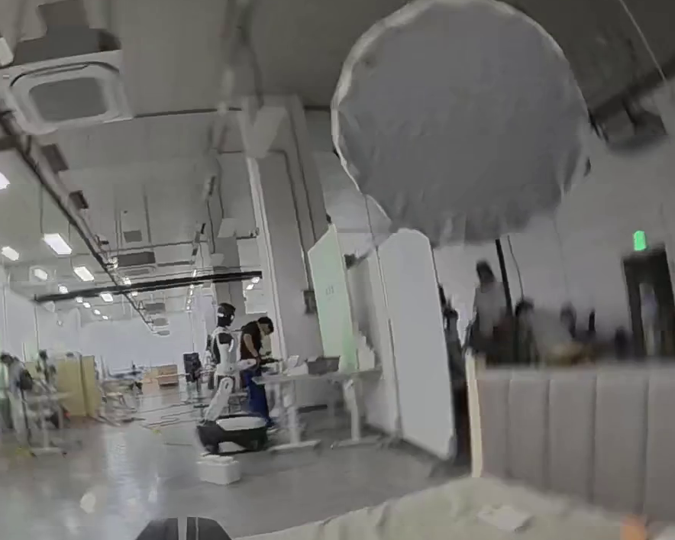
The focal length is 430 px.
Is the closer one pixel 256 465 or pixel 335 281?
pixel 256 465

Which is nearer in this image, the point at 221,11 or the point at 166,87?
the point at 221,11

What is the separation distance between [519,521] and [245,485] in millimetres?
2500

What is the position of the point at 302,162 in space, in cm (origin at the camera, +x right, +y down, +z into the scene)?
(-48.7, -170.7, 688.2)

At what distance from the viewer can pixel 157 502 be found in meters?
2.580

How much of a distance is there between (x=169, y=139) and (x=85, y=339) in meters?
3.974

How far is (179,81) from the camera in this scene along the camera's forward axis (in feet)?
19.570

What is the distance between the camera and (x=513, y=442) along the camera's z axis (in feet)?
4.190

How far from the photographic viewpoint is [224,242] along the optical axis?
324.83 inches

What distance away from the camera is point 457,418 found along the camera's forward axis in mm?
3182

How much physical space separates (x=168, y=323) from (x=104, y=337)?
1.209 meters

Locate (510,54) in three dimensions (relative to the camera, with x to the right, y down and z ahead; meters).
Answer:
(0.553, -0.627, 1.177)

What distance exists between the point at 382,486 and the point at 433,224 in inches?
72.45

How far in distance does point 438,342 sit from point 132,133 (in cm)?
613.3

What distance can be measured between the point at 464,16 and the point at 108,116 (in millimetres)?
3349

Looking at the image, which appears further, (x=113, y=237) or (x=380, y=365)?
(x=113, y=237)

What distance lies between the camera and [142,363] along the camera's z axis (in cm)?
696.9

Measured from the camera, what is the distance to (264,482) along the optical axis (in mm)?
2940

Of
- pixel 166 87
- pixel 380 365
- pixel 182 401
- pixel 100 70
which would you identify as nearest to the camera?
pixel 100 70

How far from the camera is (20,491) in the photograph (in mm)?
2733

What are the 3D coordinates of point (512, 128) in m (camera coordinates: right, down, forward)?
(0.575, -0.442, 1.311)

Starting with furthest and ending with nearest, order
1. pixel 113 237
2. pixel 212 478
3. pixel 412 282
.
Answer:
pixel 113 237 → pixel 412 282 → pixel 212 478

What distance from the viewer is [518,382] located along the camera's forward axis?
127.0 centimetres
